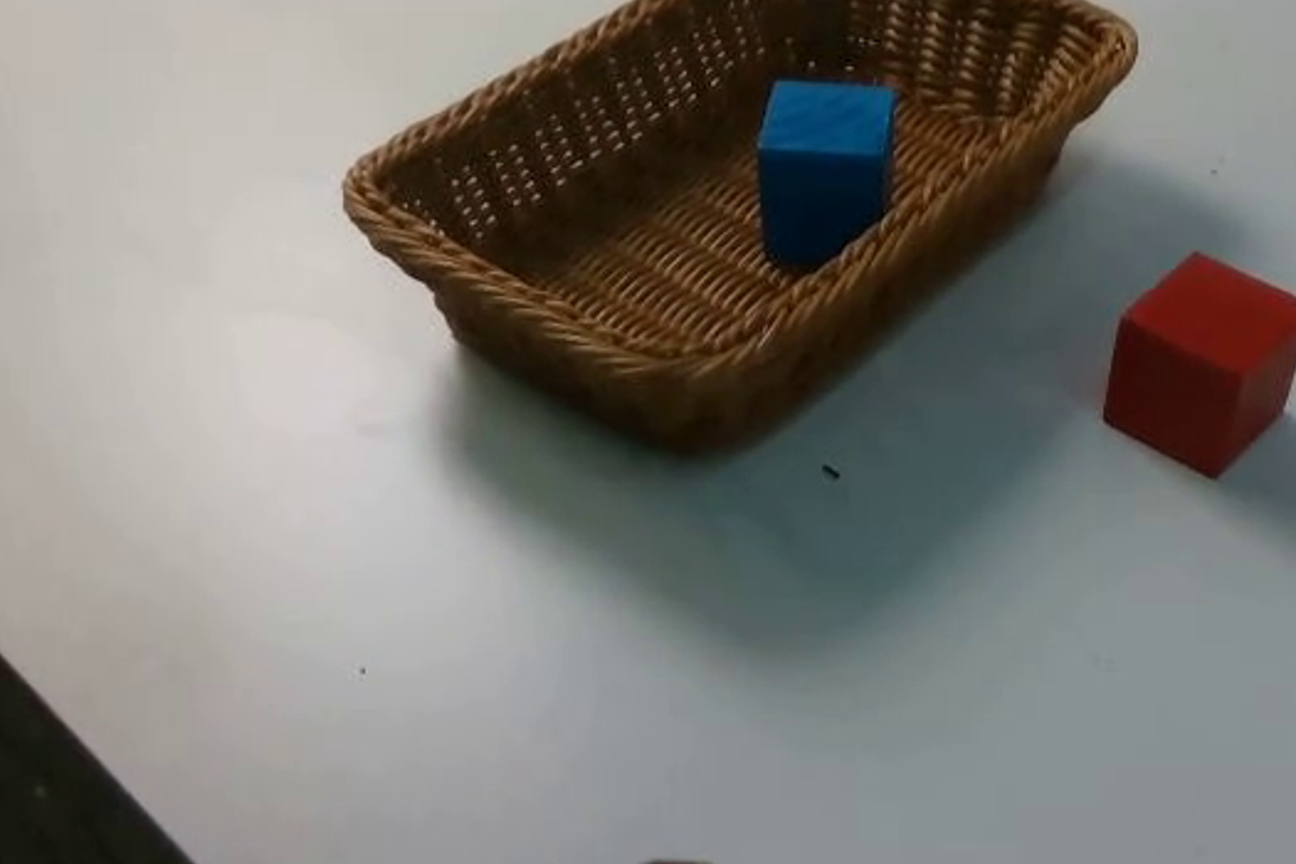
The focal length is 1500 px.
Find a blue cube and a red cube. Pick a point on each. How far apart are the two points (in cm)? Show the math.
Blue cube: pixel (825, 141), depth ≈ 58.5 cm
Red cube: pixel (1210, 341), depth ≈ 52.0 cm
Gap in the image plane ≈ 15.7 cm
Depth gap = 58.5 - 52.0 = 6.5 cm
Straight-line distance = √(gap in the image plane² + depth gap²) = √(15.7² + 6.5²) = 17.0 cm
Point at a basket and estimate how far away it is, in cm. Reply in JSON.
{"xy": [573, 211], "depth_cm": 64.5}
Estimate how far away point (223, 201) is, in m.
0.68
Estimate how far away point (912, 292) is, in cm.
60.5
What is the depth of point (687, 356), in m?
0.49
